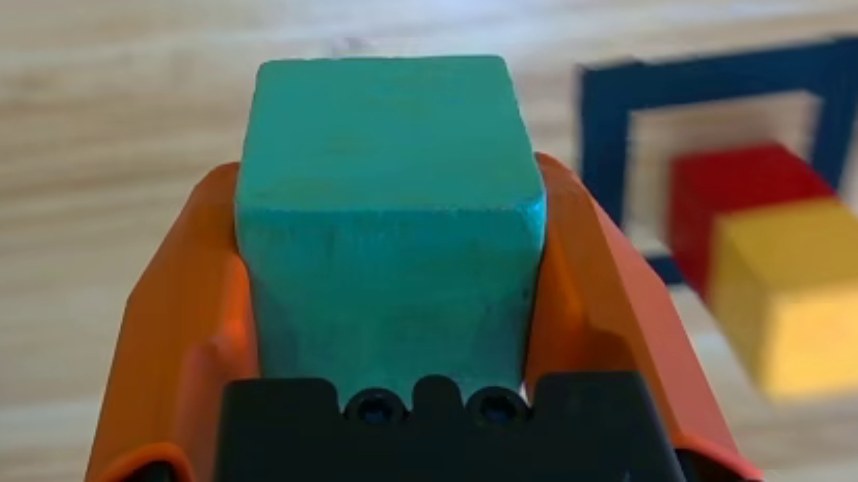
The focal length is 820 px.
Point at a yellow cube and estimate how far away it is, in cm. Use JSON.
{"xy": [811, 298], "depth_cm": 22.3}
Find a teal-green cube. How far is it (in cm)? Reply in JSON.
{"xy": [389, 194], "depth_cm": 10.8}
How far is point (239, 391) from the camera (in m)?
0.079
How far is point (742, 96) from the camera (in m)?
0.280
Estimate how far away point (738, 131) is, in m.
0.287
